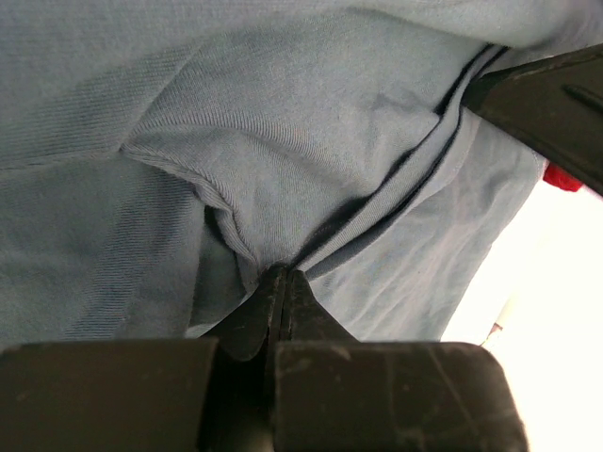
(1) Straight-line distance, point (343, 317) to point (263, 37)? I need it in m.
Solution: 0.144
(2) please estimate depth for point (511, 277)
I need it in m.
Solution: 0.506
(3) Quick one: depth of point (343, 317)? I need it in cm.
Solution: 19.1
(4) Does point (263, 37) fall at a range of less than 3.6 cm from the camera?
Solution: No
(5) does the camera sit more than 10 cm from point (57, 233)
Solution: No
